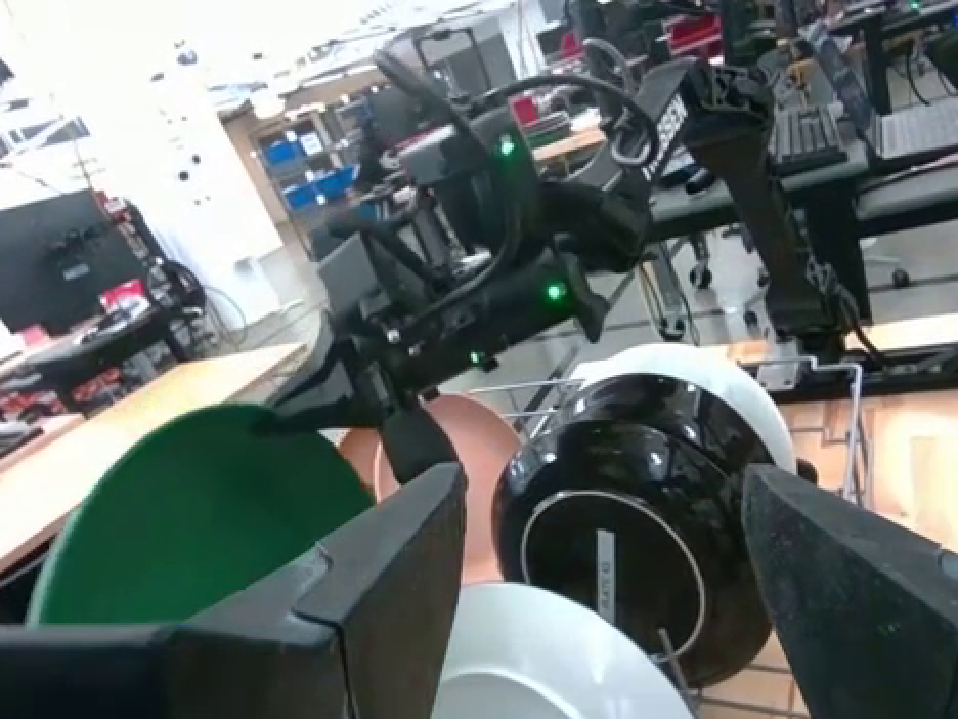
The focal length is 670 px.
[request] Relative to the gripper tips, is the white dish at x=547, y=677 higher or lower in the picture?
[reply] lower
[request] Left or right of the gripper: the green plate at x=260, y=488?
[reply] left
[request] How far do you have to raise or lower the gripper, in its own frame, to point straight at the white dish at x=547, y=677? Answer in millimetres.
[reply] down by 197 mm
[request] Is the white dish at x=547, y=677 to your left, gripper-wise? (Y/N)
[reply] Y
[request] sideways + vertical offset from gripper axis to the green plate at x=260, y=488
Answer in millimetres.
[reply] left by 185 mm, down by 146 mm
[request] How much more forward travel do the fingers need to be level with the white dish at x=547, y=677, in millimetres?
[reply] 161 mm
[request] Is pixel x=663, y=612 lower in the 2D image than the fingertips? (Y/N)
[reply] Y
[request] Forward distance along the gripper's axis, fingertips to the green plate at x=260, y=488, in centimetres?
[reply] 25.7 cm
